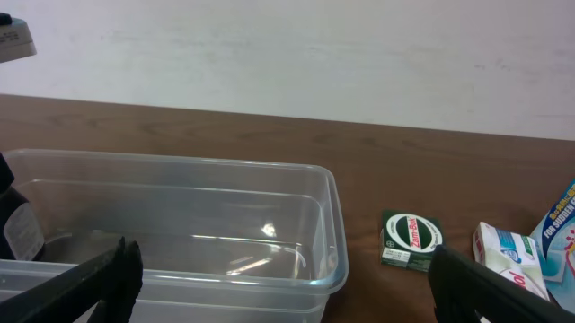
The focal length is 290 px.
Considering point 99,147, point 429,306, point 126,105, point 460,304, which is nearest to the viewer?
point 460,304

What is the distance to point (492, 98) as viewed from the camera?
525 millimetres

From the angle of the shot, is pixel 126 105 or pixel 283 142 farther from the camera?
pixel 126 105

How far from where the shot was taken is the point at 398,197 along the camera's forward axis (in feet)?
1.280

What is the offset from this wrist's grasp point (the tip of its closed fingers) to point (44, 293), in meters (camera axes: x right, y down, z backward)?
(-0.051, -0.007, 0.034)

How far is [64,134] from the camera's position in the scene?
1.688ft

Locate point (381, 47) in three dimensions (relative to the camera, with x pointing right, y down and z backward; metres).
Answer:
(0.169, -0.199, -0.508)

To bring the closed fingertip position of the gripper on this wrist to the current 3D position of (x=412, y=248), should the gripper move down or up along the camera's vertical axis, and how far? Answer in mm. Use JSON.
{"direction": "down", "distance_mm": 53}

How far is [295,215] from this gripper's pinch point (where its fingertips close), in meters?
0.202

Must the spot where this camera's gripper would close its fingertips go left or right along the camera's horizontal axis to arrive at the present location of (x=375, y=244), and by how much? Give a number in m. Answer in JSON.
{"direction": "right", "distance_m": 0.101}

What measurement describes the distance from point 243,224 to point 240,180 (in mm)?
57

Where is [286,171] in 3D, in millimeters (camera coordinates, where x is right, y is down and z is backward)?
(1, 11, -270)

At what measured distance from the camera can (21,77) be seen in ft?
2.146

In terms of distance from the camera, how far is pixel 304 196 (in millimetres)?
280

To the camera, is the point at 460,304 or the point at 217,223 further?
the point at 217,223

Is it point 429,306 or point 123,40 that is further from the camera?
point 123,40

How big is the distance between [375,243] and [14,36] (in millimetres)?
360

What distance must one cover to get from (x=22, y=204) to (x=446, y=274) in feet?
1.052

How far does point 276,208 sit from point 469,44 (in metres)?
0.446

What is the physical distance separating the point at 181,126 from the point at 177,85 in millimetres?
108

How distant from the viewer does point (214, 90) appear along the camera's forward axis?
59.9 cm

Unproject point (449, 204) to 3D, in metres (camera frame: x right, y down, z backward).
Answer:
(0.218, 0.058, -0.382)

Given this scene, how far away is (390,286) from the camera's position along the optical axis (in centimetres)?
27.6

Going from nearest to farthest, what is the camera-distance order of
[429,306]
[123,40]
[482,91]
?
[429,306], [482,91], [123,40]

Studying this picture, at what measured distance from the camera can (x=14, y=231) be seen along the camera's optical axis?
24.2 centimetres

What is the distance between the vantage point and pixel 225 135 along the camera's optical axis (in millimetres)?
530

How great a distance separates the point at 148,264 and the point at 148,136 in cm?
29.1
